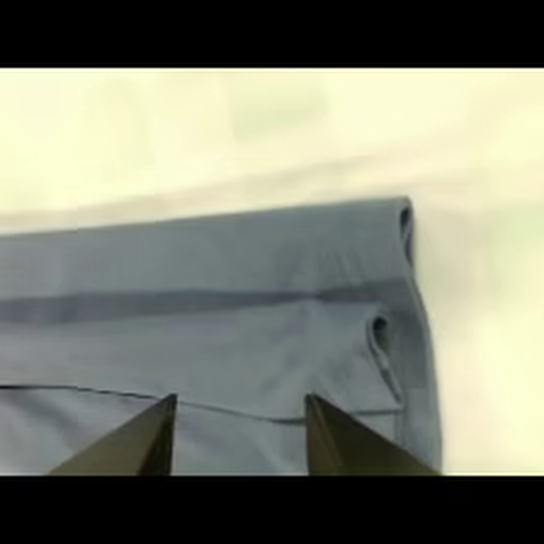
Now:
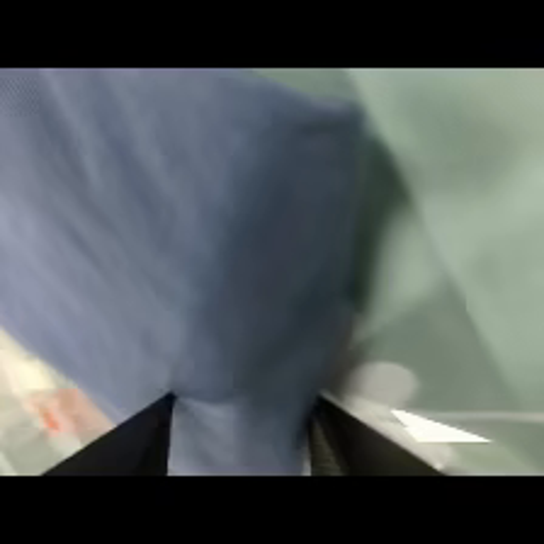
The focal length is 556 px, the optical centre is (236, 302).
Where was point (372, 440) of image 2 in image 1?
on the gripper
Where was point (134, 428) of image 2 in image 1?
on the gripper
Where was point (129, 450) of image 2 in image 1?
on the gripper
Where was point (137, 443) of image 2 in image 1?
on the gripper
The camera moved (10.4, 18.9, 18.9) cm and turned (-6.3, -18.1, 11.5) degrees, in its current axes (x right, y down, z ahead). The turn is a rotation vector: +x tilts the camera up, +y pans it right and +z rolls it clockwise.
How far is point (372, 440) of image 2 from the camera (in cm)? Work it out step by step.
In image 1: it moves with the camera, so can't triangulate
Estimated depth ≈ 15.1 cm
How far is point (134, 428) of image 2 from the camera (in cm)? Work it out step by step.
In image 1: it moves with the camera, so can't triangulate
Estimated depth ≈ 15.9 cm
